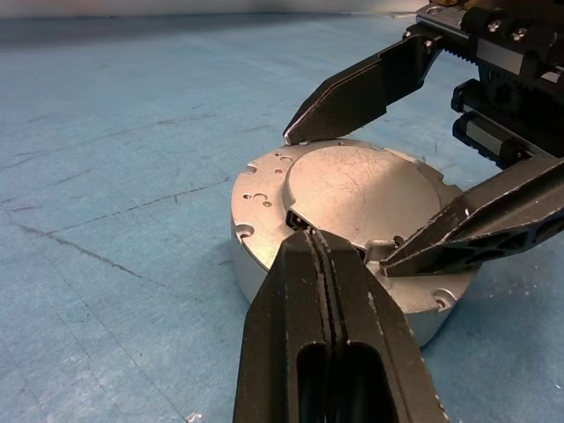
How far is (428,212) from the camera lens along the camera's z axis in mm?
120

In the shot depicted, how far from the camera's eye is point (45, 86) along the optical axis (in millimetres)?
266

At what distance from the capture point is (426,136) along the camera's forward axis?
0.827 feet

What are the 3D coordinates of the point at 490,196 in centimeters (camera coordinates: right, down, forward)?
(5.6, -0.4, 9.2)

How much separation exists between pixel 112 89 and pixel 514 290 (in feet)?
0.972

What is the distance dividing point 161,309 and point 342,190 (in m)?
0.077

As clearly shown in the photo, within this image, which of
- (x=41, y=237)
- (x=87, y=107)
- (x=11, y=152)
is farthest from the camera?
(x=87, y=107)

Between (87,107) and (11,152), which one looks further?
(87,107)

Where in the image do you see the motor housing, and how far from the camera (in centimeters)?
[255, 270], 11.1 centimeters

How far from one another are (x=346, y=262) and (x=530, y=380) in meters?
0.090

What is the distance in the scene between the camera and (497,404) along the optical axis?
106mm

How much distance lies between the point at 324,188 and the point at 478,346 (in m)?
0.079

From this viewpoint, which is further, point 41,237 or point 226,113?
point 226,113

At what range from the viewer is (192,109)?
0.253m

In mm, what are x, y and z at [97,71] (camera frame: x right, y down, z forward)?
(-163, -124, 299)

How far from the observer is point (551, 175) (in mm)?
93

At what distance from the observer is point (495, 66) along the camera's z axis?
0.120m

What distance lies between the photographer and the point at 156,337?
113 millimetres
